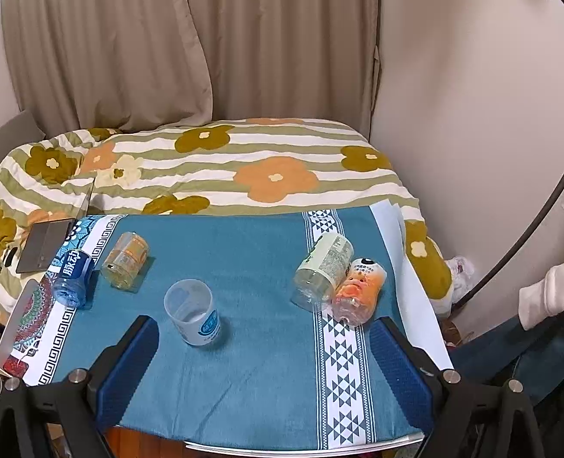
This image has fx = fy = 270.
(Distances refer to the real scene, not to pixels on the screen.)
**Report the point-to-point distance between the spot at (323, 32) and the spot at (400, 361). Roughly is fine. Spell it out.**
One hundred fifty-two centimetres

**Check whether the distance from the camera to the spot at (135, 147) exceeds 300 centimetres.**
No

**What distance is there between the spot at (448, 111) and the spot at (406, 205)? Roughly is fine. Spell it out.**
Forty-two centimetres

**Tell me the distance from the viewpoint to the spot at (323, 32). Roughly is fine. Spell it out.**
One hundred eleven centimetres

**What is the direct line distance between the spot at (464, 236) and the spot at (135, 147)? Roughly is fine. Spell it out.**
One hundred forty-two centimetres

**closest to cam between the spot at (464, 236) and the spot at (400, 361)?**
The spot at (400, 361)

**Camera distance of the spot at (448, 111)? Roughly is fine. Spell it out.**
Seventy-six centimetres

